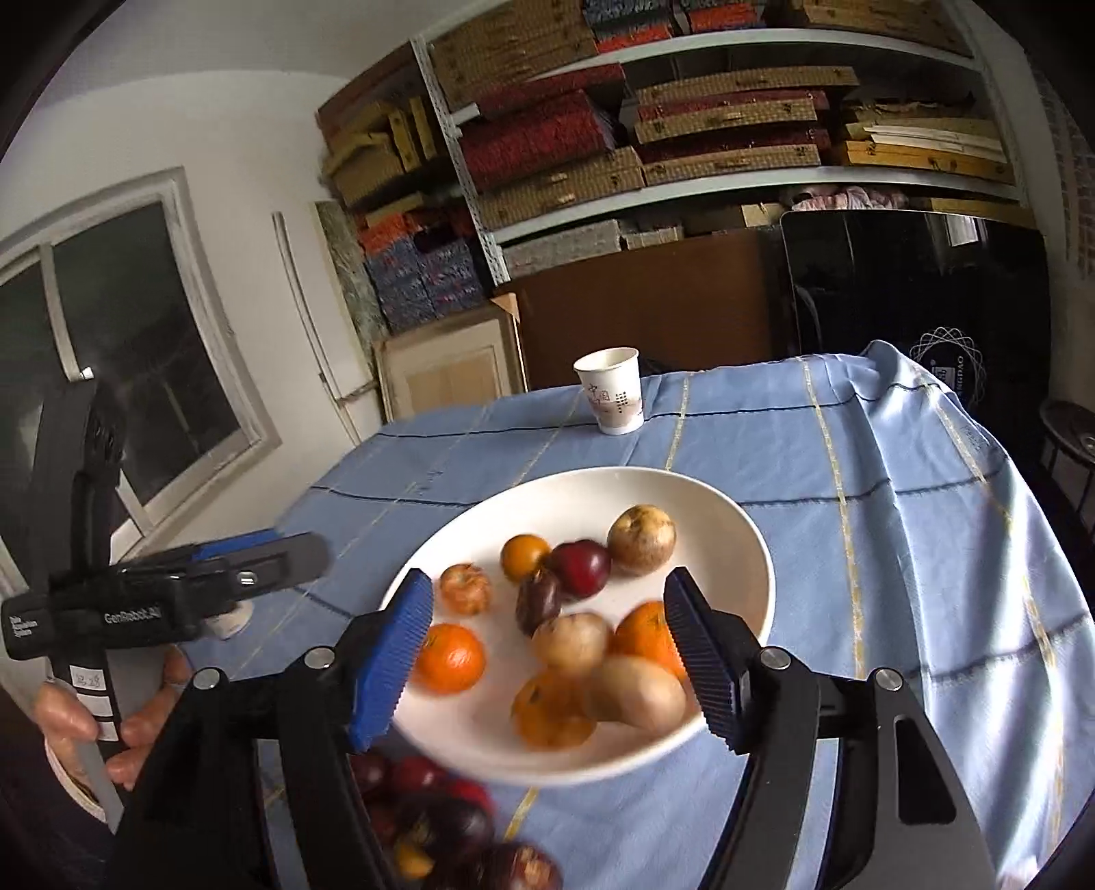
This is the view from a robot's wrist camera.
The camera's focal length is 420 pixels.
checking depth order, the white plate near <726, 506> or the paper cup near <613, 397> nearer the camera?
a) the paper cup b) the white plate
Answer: b)
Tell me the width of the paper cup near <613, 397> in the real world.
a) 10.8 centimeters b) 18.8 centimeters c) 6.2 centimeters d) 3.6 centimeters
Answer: c)
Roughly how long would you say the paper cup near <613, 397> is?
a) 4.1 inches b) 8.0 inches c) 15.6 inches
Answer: a)
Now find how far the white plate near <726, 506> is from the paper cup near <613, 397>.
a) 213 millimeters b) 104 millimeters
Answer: a)
